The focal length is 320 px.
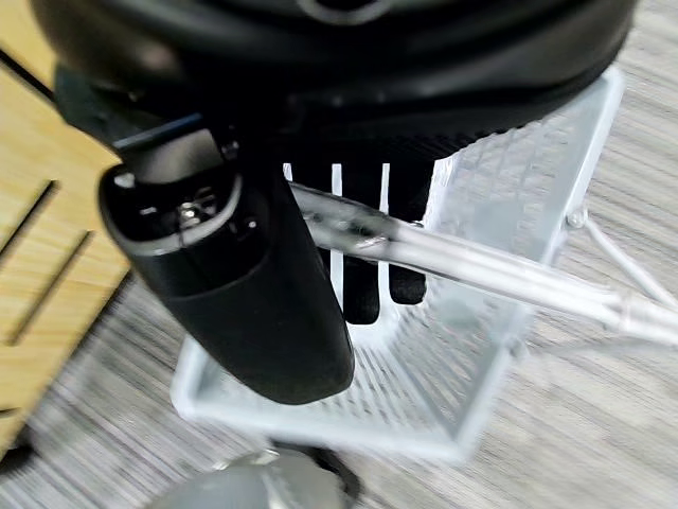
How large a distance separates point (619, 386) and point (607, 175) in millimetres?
395

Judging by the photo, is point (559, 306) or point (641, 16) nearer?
point (559, 306)

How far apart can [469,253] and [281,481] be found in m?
0.198

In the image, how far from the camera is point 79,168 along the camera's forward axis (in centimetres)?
43.3

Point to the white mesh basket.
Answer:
(498, 318)

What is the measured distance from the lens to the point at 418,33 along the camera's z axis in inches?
1.68

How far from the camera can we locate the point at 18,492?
59.1cm

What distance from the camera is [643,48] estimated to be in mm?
673

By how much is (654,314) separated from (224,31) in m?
0.152

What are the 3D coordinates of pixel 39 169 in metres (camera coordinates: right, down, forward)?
(-0.365, -0.116, 0.389)

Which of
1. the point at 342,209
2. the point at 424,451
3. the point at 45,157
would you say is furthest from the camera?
the point at 45,157

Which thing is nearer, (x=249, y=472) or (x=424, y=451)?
(x=249, y=472)

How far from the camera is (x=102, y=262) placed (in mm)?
535

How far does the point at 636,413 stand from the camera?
0.532 m

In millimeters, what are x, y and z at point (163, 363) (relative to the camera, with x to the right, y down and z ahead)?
(-338, 191, 621)

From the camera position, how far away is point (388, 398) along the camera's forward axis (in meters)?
0.334

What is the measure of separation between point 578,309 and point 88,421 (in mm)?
804

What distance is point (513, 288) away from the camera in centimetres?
10.5
